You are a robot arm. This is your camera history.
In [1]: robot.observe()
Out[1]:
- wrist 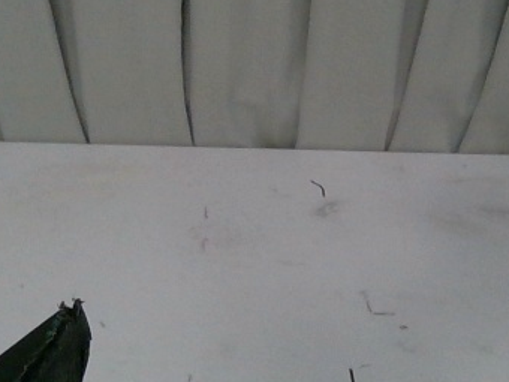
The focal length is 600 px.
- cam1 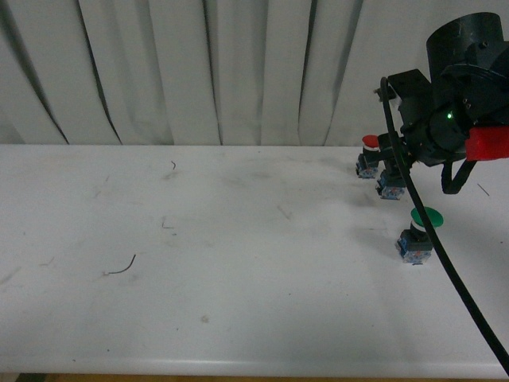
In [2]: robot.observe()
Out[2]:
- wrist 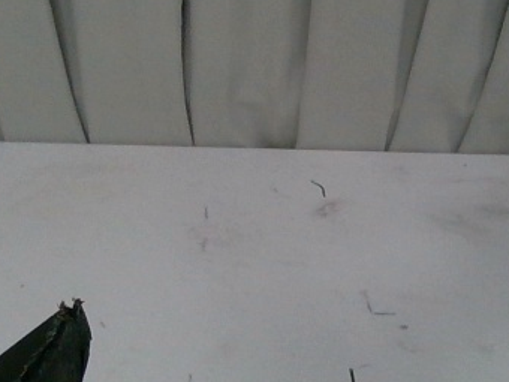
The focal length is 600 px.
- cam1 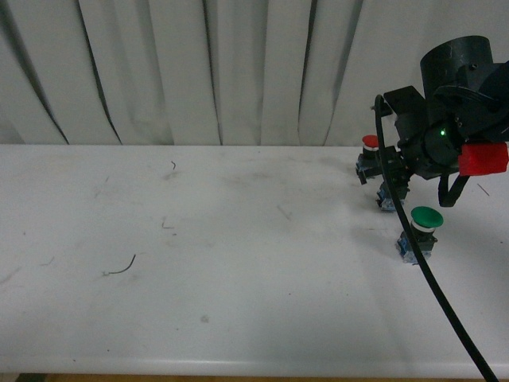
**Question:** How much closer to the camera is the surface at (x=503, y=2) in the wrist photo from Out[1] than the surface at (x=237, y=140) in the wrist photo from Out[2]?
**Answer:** 4.1 inches.

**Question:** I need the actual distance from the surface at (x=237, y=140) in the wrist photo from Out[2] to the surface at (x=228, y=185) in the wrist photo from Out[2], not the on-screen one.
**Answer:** 3.3 inches.

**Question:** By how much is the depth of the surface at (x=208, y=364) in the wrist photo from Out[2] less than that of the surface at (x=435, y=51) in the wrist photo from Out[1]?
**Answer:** 7.6 inches.

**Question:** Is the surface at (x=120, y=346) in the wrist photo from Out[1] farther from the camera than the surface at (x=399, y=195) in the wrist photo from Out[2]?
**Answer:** No.

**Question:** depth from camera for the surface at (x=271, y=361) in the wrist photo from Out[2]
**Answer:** 16.7 inches.

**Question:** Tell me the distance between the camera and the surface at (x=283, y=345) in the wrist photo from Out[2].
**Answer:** 17.3 inches.

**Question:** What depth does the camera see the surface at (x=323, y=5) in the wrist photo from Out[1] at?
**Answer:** 22.9 inches.

